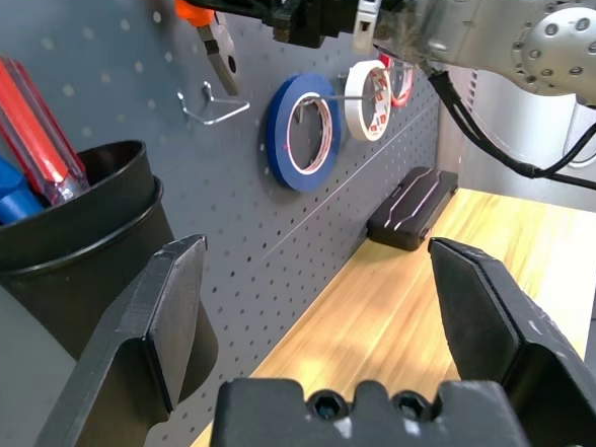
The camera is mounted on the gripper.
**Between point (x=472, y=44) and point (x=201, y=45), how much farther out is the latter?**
about 7.4 cm

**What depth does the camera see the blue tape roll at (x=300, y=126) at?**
about 40.9 cm

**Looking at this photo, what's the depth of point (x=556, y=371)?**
about 7.4 cm

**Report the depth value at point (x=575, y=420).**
about 6.9 cm

